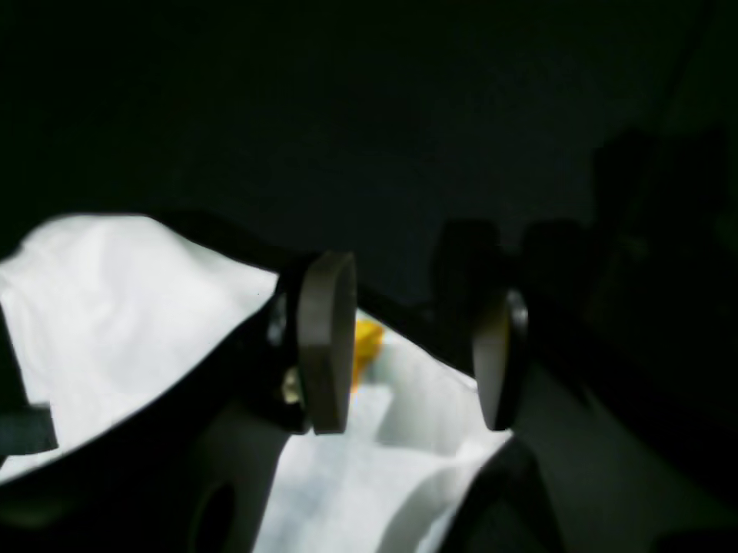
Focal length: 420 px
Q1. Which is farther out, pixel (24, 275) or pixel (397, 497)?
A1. pixel (24, 275)

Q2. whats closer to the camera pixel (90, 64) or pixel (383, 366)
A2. pixel (383, 366)

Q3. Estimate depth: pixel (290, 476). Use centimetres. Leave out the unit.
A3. 19.0

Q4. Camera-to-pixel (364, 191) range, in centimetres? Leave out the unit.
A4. 20.4

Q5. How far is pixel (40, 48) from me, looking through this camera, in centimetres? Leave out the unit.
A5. 32.8

